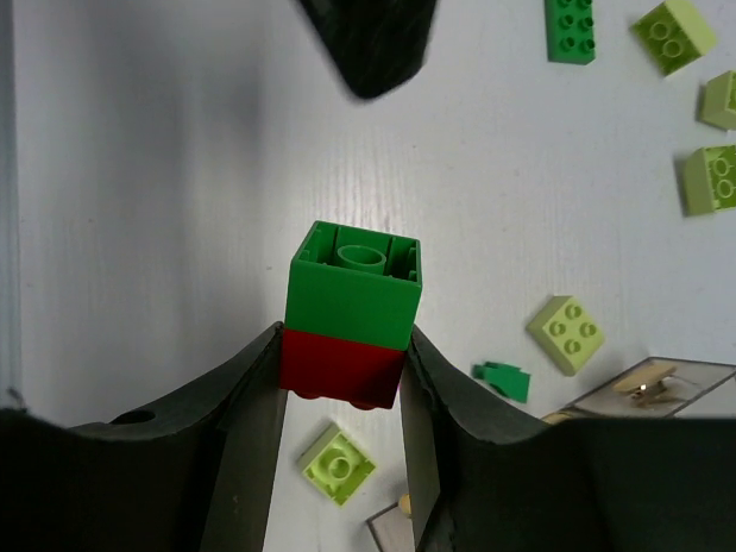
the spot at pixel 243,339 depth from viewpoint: 10.8 in
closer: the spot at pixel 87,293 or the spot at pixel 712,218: the spot at pixel 87,293
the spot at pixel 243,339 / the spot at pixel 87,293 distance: 3.5 in
